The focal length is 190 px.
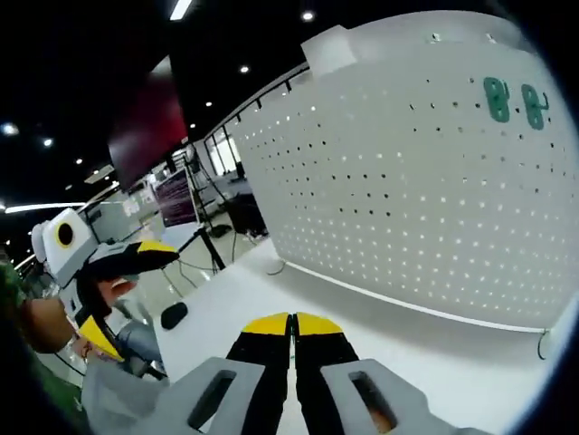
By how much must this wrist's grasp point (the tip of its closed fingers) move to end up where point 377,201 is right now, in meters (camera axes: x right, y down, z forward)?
(0.102, -0.086, 0.109)

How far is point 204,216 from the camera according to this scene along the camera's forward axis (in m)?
3.99

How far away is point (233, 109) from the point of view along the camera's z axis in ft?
14.34

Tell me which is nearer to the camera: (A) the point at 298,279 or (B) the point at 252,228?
(A) the point at 298,279

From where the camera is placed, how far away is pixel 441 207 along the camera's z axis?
173 mm

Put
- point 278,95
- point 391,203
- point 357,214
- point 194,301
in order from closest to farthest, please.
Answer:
point 391,203 → point 357,214 → point 194,301 → point 278,95

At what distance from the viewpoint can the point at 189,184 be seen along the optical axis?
658 mm

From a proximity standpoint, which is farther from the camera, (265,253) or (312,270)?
(265,253)

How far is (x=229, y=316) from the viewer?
39.3cm

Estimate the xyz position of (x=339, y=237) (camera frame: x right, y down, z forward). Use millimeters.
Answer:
(82, 24, 324)

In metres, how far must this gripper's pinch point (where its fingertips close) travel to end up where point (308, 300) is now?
0.27

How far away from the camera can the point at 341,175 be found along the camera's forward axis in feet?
0.85

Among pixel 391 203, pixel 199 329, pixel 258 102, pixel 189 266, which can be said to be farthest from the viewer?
pixel 258 102

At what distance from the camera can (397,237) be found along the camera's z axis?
0.24 m

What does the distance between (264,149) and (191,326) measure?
44.7cm

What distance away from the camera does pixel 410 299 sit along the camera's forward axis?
0.872ft

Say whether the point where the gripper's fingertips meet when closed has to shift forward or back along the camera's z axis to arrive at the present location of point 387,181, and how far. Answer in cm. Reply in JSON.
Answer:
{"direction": "forward", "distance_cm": 8.3}

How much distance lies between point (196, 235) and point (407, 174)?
0.70m

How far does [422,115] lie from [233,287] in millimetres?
541

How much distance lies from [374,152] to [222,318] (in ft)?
1.47

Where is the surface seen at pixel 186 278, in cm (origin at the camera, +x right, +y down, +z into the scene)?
(-139.0, 71.5, 217.5)

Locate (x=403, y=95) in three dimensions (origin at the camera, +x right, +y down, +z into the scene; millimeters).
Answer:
(116, -134, 140)

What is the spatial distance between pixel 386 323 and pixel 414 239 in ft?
0.51

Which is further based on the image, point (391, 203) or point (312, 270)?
point (312, 270)

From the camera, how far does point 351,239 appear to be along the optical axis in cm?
30.6

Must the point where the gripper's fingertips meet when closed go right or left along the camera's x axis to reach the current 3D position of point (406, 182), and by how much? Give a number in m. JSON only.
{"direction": "right", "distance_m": 0.123}

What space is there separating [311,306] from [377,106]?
35.9 cm
